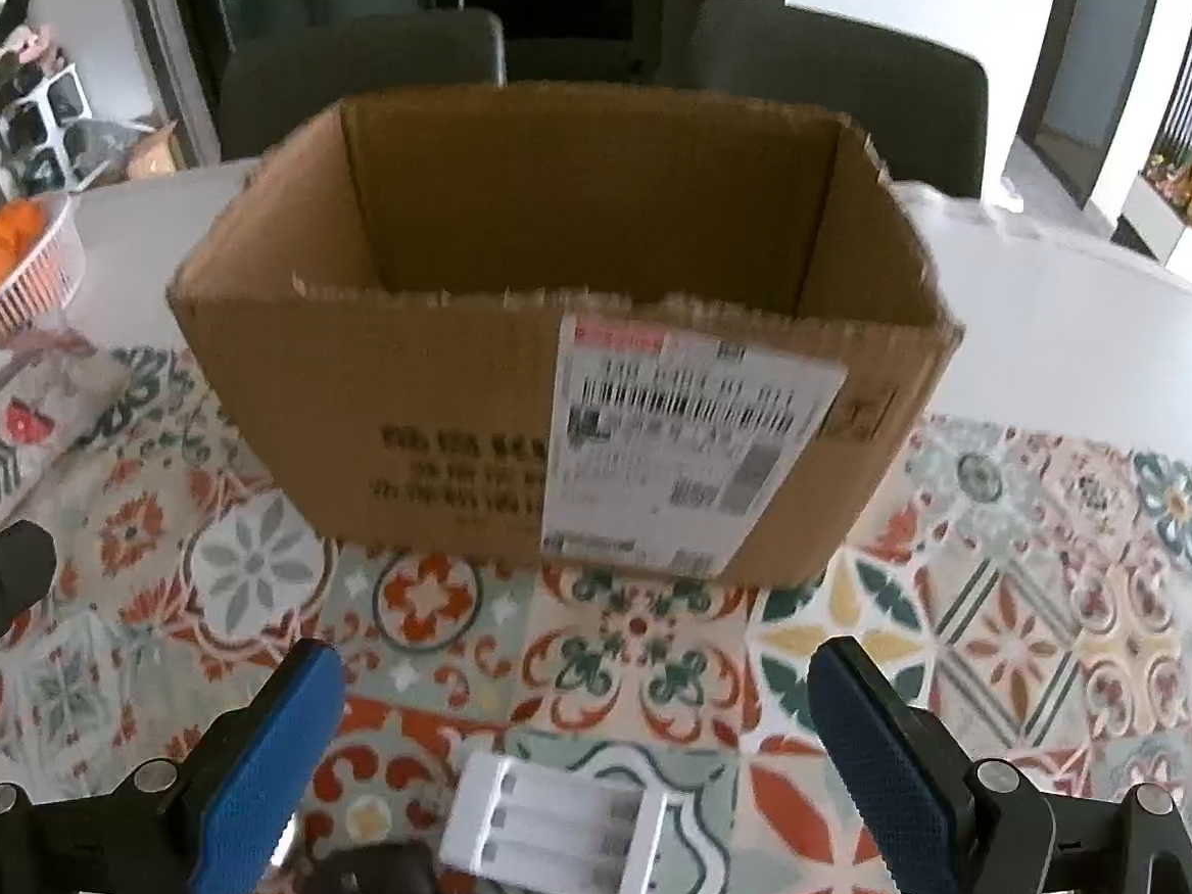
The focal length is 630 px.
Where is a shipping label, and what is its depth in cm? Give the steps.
Location: (689, 433)
Endpoints: (551, 431), (788, 471)
Size in the image = √((788 - 551)² + (471 - 431)²) = 240 px
True size ≈ 7.5 cm
Distance = focal length × true size / size in the image = 630 × 7.5 / 240 = 19.7 cm
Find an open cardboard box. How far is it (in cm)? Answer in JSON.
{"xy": [567, 382], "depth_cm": 17.0}
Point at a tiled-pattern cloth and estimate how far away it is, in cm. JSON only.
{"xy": [1027, 586], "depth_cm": 25.6}
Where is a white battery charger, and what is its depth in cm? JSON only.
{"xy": [557, 832], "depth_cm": 20.5}
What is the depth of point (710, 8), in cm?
56.0
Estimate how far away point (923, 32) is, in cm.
93.6
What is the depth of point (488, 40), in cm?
50.7
